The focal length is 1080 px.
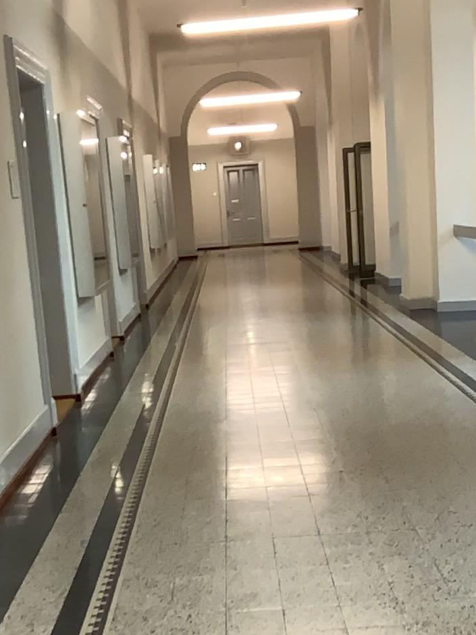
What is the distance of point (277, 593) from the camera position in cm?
387

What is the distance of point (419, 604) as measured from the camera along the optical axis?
12.1 ft

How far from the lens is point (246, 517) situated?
4.77 m

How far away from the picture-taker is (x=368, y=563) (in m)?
4.13
